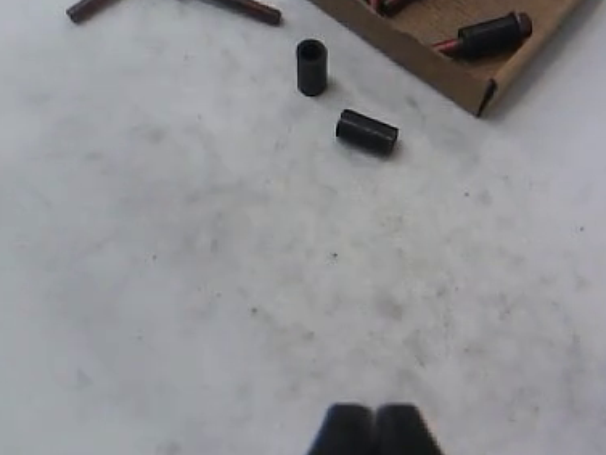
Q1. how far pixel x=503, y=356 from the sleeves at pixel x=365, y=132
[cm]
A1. 14.8 cm.

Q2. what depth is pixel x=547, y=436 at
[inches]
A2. 15.6 in.

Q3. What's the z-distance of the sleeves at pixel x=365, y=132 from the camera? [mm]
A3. 451 mm.

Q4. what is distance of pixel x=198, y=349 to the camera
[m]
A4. 0.421 m.

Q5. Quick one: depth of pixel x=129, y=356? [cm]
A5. 42.1 cm.

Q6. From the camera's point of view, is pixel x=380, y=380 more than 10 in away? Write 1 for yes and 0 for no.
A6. 1

